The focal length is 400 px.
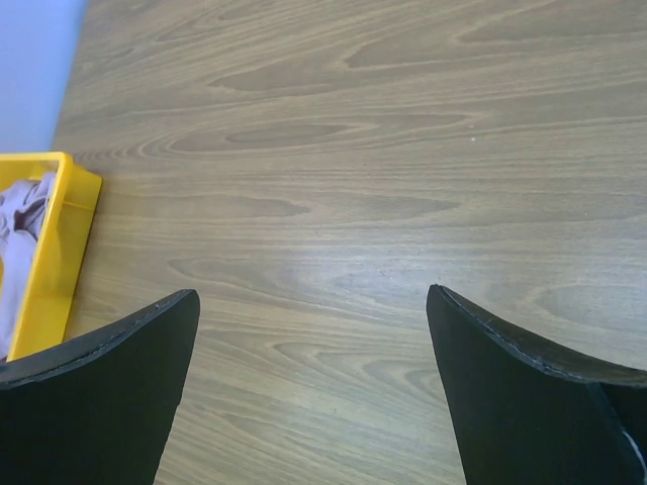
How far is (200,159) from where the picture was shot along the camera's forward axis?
46.5 centimetres

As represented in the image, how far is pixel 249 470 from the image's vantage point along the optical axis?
354 millimetres

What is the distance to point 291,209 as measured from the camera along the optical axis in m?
0.385

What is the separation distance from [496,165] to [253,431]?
30.6cm

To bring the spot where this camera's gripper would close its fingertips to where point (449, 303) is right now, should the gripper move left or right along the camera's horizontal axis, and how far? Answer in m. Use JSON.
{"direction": "right", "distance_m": 0.044}

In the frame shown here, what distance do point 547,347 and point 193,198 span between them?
427mm

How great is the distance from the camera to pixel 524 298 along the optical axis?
0.891 ft

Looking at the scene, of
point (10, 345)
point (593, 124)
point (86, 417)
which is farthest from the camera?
point (10, 345)

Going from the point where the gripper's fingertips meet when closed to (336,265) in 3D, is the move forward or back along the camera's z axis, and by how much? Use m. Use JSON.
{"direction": "forward", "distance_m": 0.200}

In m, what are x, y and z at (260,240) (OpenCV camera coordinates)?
(-0.064, -0.004, 0.397)

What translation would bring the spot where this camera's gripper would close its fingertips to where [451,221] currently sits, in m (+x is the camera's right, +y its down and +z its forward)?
(0.102, -0.037, 0.157)

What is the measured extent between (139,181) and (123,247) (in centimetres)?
8.7

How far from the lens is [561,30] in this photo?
293mm

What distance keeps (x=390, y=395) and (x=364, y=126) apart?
0.230 m

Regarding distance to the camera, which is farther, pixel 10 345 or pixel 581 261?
pixel 10 345

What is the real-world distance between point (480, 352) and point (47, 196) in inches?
24.43

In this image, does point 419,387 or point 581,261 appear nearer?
point 581,261

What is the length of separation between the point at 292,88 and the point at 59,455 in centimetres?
39.7

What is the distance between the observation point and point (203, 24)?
0.512m

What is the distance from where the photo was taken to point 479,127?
309mm

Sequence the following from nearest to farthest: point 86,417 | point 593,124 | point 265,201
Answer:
point 86,417, point 593,124, point 265,201

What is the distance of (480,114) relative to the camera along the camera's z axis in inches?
12.24

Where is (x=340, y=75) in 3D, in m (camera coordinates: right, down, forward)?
(0.014, -0.165, 0.387)

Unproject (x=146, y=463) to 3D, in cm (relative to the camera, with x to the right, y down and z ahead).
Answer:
(-4.8, 5.9, 10.6)

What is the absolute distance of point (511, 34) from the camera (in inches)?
12.24

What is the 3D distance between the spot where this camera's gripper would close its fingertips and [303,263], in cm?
21.8

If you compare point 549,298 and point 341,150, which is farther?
point 341,150
